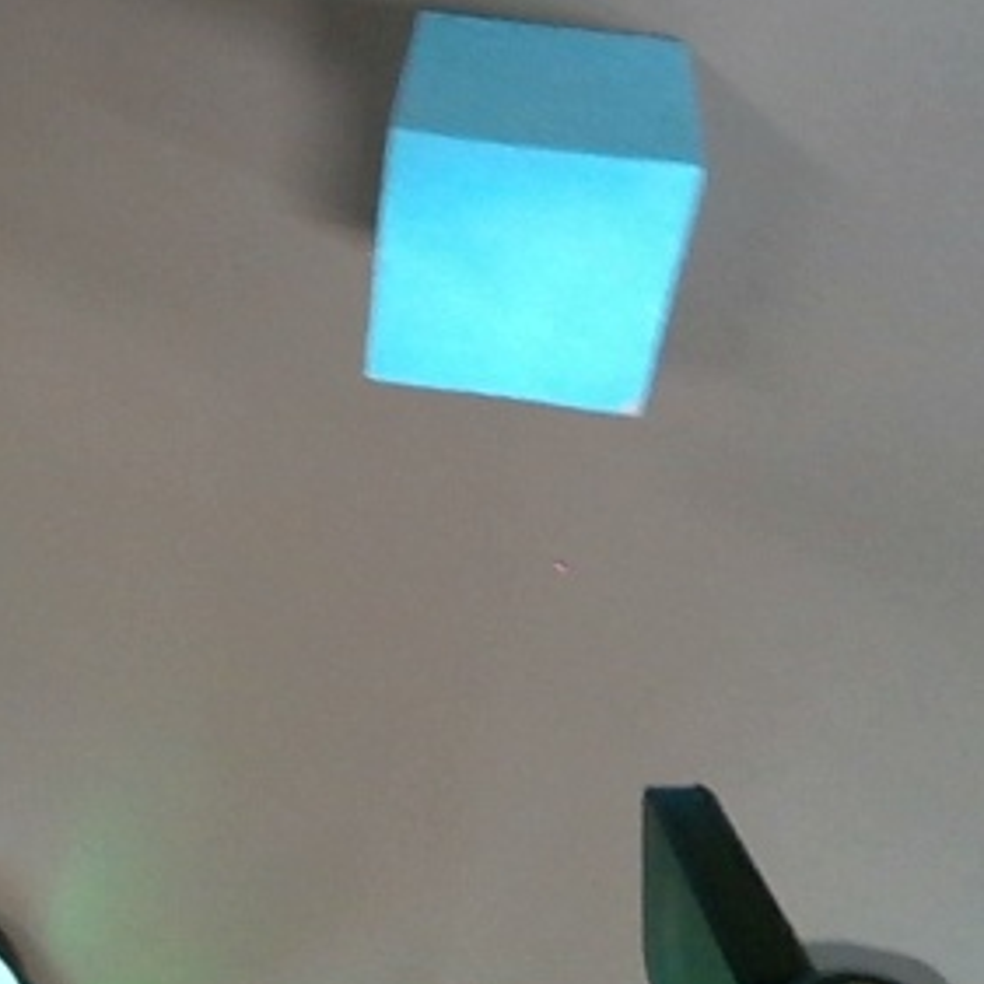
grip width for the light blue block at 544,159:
6 cm
